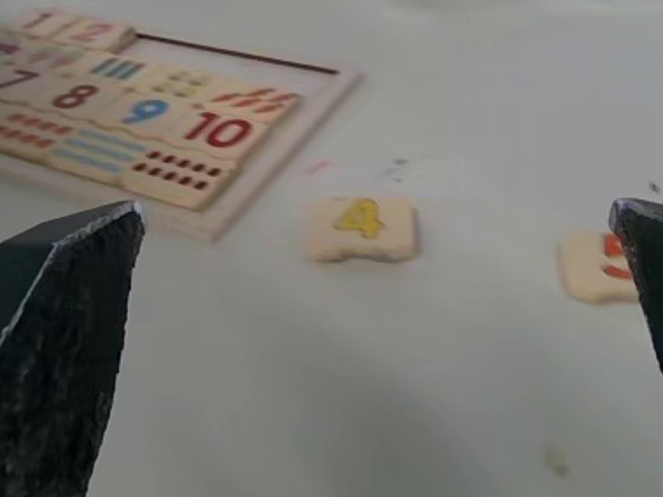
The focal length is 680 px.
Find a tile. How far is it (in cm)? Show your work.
Location: (345, 228)
Opposite edges: (307, 230), (415, 230)
Size in the image = 415 - 307 = 108 px
True size ≈ 3.5 cm
Depth = focal length · true size / size in the image = 680 · 3.5 / 108 = 22.0 cm
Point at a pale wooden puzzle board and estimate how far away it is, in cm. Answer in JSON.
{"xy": [322, 86], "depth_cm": 30.3}
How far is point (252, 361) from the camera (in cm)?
18.4
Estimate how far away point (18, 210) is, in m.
0.241
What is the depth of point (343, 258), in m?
0.215
